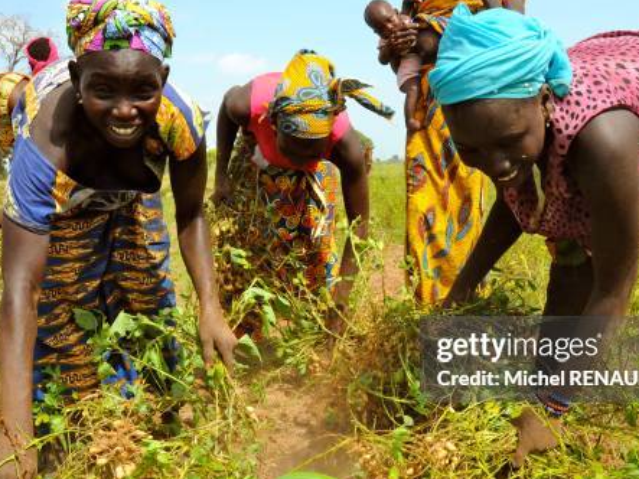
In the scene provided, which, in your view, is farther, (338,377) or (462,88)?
(338,377)

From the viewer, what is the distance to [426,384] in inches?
81.7

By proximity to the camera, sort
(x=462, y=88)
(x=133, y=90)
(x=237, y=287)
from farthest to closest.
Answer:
(x=237, y=287)
(x=133, y=90)
(x=462, y=88)

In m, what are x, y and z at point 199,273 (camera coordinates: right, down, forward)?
(-0.40, 0.12, 2.19)

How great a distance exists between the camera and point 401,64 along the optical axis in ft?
10.9

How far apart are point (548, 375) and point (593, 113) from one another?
91 centimetres

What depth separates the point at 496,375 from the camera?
2062mm

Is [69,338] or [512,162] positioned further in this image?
[69,338]

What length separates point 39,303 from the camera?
2.23 metres

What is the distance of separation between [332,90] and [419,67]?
601 mm

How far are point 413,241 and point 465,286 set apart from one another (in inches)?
37.0

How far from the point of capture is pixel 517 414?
1752 mm

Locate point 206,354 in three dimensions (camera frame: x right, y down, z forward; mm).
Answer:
(-349, 356, 1998)

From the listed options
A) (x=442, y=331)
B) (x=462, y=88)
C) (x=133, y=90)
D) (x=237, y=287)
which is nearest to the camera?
(x=462, y=88)

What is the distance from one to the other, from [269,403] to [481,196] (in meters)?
1.48

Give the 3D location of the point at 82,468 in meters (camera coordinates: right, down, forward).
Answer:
(-0.58, 0.56, 1.59)

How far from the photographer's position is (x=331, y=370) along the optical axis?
90.9 inches

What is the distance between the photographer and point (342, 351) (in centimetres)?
229

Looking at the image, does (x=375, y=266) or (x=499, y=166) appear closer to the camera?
(x=499, y=166)

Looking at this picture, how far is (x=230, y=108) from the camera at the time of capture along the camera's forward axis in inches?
129

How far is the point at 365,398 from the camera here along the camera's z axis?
211 centimetres

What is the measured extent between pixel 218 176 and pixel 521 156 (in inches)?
85.3

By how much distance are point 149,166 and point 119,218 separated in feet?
0.86
